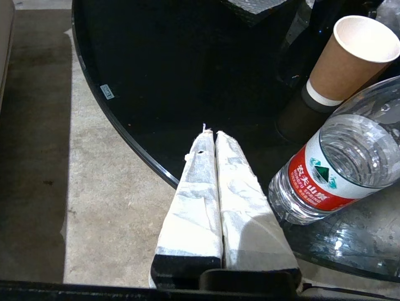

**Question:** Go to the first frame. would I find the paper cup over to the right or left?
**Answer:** right

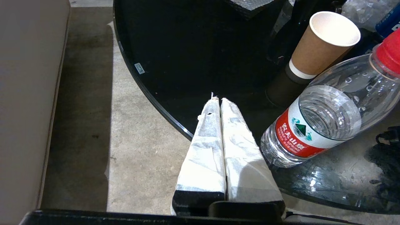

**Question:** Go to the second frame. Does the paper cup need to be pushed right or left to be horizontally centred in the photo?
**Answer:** left

